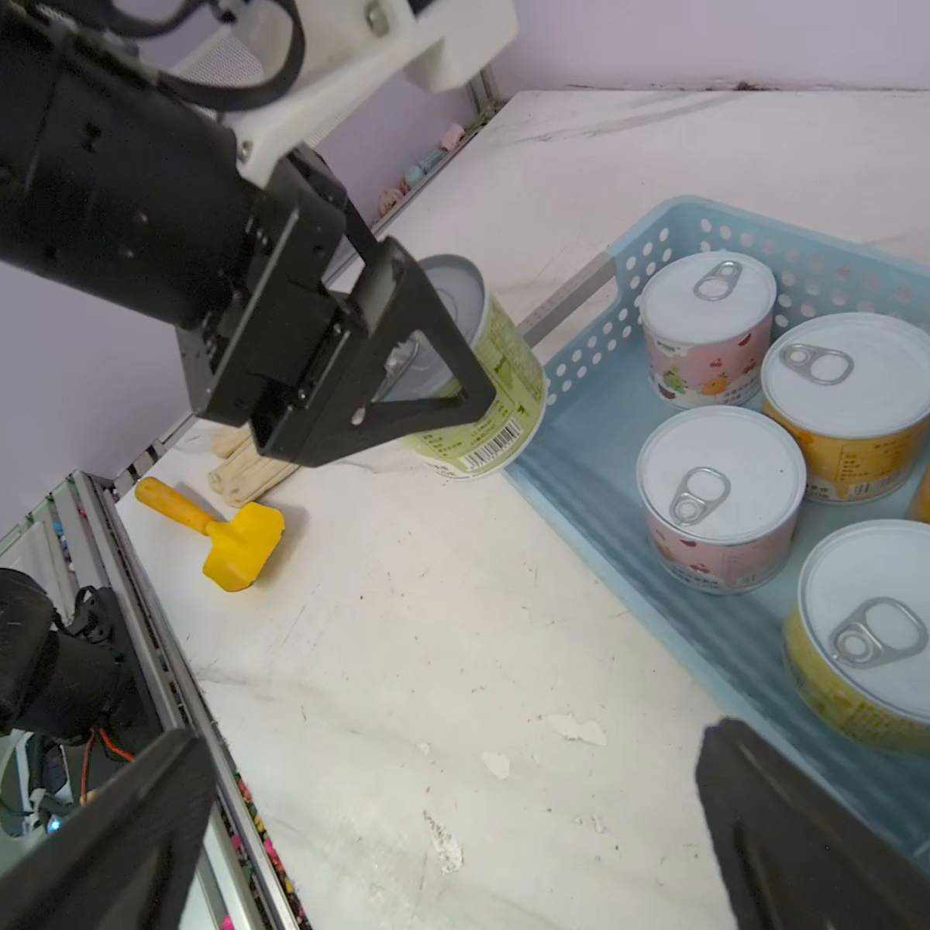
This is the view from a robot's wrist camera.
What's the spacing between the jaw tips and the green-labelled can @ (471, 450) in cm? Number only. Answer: 14.1
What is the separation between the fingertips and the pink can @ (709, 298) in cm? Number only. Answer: 30.6
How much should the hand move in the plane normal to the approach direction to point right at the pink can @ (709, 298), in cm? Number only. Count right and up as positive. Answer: [15.5, 2.5]
